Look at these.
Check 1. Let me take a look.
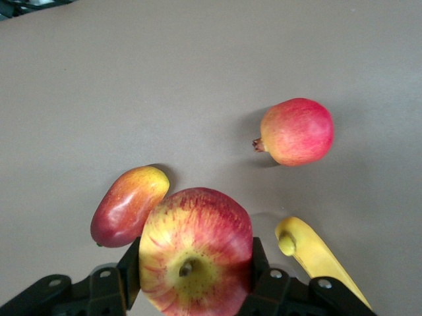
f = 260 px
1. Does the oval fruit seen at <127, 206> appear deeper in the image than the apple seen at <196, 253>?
Yes
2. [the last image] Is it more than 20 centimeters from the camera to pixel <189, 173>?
Yes
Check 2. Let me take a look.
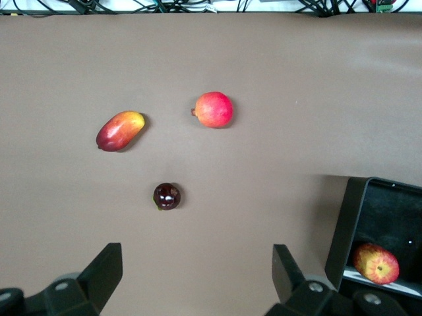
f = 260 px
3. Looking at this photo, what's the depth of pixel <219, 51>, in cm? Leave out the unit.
57.1
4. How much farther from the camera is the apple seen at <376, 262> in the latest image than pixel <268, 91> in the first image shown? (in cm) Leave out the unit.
16.1
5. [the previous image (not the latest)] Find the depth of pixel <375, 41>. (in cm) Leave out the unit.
30.2
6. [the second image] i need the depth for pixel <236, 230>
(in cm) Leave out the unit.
58.3
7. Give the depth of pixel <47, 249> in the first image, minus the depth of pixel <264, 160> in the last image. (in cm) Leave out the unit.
-19.7
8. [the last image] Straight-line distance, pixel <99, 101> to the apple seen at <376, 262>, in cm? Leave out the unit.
68.9
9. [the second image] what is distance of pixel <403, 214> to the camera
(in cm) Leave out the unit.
53.0
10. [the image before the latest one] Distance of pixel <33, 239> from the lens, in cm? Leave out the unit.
37.1
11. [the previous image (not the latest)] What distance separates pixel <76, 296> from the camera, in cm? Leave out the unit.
10.5
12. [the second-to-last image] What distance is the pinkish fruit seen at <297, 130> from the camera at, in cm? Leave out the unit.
25.1
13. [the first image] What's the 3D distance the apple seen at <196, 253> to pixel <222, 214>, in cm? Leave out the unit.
2.3
